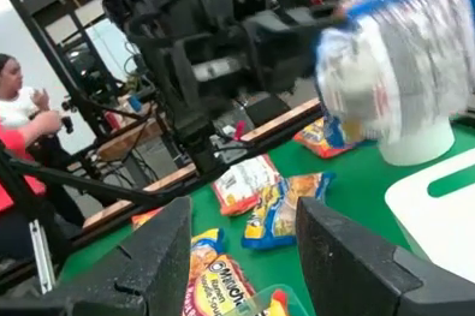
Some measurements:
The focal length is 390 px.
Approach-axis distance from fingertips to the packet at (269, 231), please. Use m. 0.331 metres ahead.
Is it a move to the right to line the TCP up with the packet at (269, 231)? Yes
